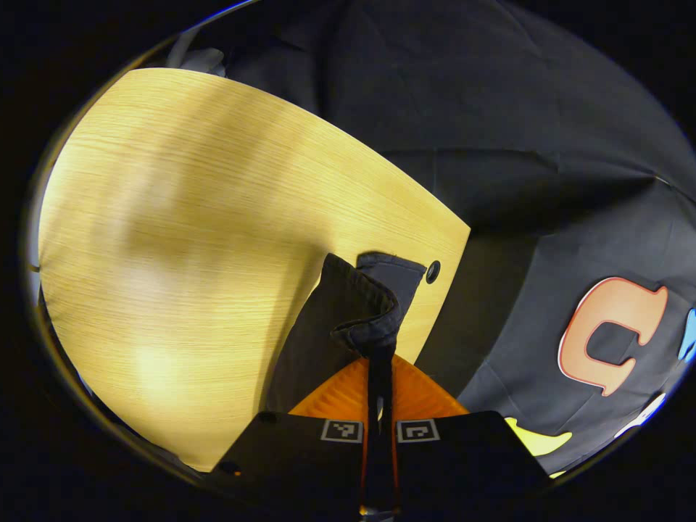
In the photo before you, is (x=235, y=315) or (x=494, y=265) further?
(x=494, y=265)

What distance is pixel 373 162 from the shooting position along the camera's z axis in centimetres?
26.5

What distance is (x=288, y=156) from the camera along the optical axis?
19.8 centimetres

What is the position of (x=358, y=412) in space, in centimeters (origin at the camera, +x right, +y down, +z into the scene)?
(0.2, 7.2, 7.8)

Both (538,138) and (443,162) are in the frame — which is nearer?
(538,138)

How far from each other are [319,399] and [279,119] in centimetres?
24.3

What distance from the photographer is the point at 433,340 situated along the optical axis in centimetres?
59.0

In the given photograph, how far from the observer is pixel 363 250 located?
1.031 ft

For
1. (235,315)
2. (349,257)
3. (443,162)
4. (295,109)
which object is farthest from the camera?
(443,162)

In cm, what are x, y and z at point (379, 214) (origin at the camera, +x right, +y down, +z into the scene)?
(4.2, -7.2, 30.8)

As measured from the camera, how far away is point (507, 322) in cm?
41.6

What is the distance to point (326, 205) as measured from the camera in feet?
0.822

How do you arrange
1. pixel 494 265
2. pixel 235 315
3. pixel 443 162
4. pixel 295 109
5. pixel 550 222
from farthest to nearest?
pixel 443 162
pixel 494 265
pixel 550 222
pixel 235 315
pixel 295 109

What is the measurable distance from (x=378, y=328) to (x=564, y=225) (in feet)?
1.651

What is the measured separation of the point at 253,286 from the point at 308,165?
0.493 ft

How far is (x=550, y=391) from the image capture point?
28.6 centimetres

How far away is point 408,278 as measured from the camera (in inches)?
15.89

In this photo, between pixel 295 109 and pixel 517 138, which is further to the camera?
pixel 517 138

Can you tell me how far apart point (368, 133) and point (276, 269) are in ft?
1.965

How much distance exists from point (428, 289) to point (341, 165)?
375mm

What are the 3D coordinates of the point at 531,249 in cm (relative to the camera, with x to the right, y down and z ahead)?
(40.2, -3.4, 39.4)

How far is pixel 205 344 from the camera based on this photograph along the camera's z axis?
0.203 metres

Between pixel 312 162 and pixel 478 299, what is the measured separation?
0.506m
